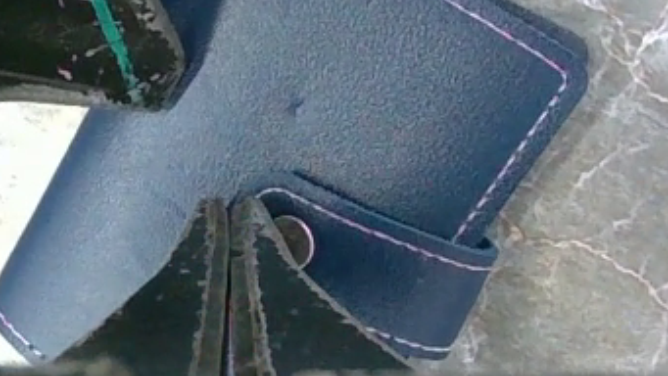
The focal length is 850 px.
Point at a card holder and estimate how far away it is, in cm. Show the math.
Pixel: (381, 89)
Edge pixels: (150, 114), (479, 291)
Size in pixels = √((479 - 150)² + (291 - 114)²) = 374 px
True size ≈ 6.8 cm
Depth = focal length · true size / size in pixels = 850 · 6.8 / 374 = 15.5 cm
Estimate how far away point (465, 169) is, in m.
0.148
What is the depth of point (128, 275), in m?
0.164
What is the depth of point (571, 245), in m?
0.157
